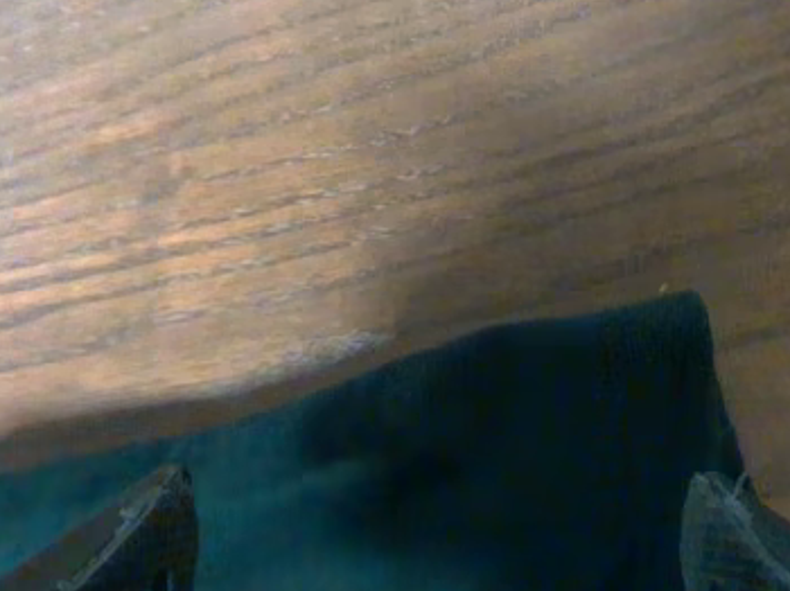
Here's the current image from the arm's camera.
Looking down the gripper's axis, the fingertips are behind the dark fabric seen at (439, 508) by 3 cm.
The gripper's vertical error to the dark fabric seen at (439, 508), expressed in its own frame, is 3 cm down.
